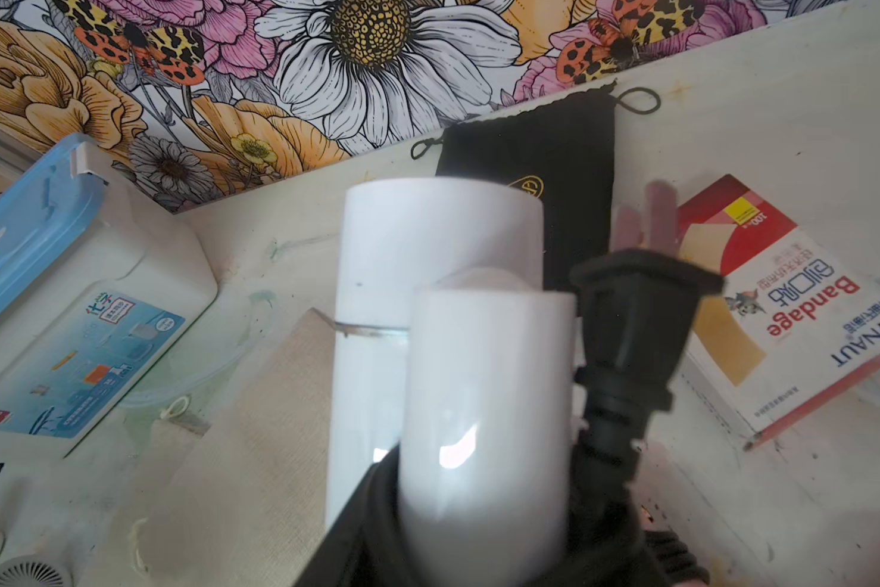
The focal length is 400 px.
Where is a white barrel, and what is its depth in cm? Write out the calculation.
Position in the image: (485, 443)
Opposite edges: (404, 427), (570, 436)
Apparent span = √((570 − 404)² + (436 − 427)²) = 166 px
Actual span ≈ 3.0 cm
Depth = focal length × actual span / apparent span = 400 × 3.0 / 166 = 7.2 cm
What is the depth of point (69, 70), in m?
0.51
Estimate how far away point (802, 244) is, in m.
0.24
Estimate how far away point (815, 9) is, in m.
0.38
